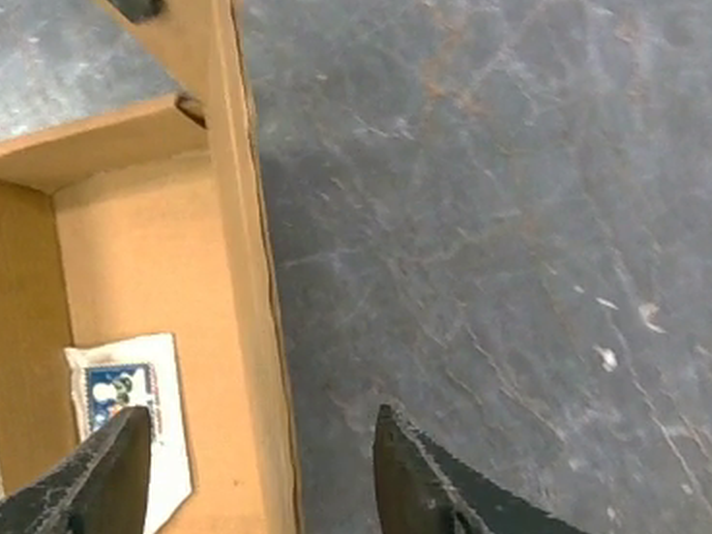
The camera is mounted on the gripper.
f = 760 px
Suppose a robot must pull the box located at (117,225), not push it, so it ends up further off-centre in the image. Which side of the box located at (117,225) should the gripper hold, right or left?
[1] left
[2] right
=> [1]
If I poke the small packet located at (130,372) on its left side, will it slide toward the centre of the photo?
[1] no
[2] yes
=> [2]
